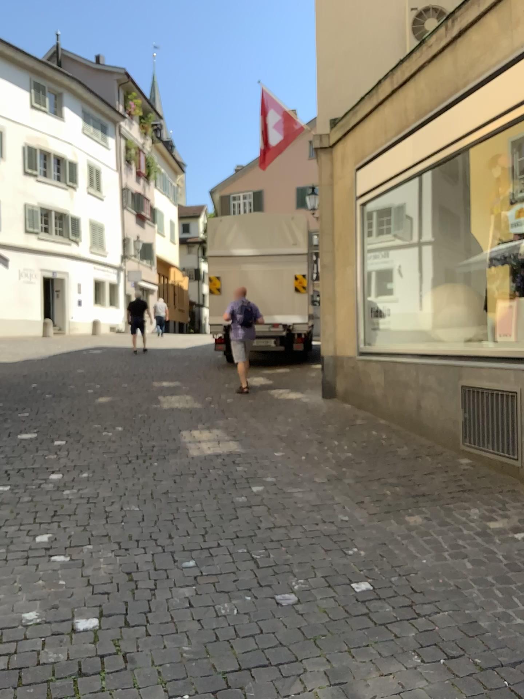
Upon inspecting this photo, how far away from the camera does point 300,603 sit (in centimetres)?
281

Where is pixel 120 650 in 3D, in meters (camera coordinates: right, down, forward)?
(-0.58, 1.23, 2.39)

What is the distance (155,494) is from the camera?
4.32m

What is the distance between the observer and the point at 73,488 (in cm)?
439

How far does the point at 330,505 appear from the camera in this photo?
4.11 m

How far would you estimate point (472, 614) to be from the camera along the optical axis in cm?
273

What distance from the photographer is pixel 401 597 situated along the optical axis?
2.87 m

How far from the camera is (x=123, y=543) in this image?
3.44 metres

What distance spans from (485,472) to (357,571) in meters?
2.09

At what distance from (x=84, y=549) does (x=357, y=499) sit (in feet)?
6.27

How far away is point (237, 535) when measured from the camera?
3.59 meters

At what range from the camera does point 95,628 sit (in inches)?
100

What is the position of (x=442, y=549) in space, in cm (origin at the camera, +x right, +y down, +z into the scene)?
(105, 118, 343)

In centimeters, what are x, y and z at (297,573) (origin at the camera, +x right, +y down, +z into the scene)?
(18, 120, 311)
